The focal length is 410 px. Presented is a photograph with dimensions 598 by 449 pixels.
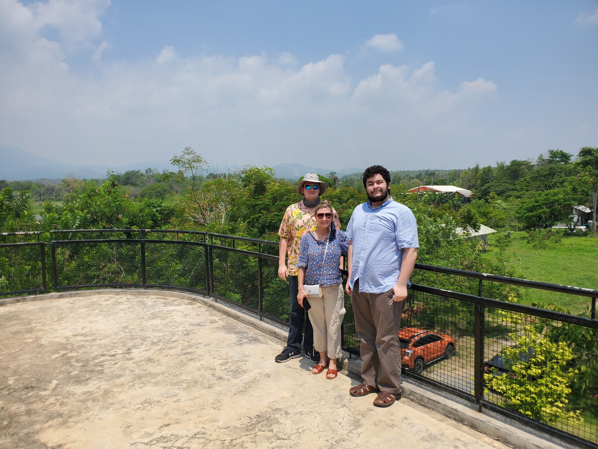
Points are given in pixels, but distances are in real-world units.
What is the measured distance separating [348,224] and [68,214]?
1201 centimetres

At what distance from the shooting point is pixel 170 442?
2723 millimetres

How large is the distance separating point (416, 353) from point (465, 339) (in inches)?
18.5

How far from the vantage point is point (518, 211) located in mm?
58000

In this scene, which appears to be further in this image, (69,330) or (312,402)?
(69,330)

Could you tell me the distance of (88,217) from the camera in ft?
43.1

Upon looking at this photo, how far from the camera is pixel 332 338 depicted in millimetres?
3602

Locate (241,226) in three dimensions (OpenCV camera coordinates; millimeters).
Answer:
(-2319, 93, 16641)

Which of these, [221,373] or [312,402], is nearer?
[312,402]

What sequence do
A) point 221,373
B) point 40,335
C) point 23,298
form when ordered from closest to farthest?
point 221,373 → point 40,335 → point 23,298

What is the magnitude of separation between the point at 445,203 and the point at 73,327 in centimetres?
3491

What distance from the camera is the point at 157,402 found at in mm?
3277

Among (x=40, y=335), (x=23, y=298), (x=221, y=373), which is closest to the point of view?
(x=221, y=373)

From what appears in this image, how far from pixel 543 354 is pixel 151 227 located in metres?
15.5

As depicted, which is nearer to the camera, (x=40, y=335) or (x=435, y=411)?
(x=435, y=411)

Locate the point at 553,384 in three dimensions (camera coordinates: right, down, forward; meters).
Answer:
(1.75, 1.10, 2.83)

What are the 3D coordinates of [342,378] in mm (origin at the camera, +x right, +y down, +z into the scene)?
(385, 1364, 3646)

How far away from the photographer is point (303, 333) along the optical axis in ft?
13.8

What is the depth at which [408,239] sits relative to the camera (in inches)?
117

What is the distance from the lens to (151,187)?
6125 cm

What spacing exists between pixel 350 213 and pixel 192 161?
11.1 meters

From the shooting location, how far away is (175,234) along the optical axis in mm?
11719

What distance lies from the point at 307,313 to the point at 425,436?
154cm
